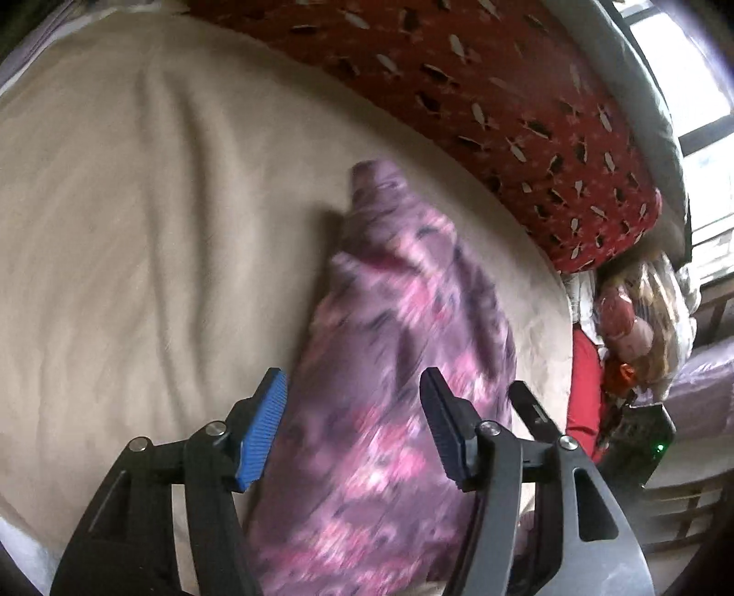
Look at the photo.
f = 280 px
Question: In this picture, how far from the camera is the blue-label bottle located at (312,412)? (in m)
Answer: The camera can't see the blue-label bottle from here.

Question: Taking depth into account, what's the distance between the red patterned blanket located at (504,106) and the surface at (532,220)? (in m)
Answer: 0.242 metres

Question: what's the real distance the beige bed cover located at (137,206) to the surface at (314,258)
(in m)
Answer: 0.136 metres

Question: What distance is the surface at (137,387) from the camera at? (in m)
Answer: 0.124 metres

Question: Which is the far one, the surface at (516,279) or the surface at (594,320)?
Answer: the surface at (594,320)

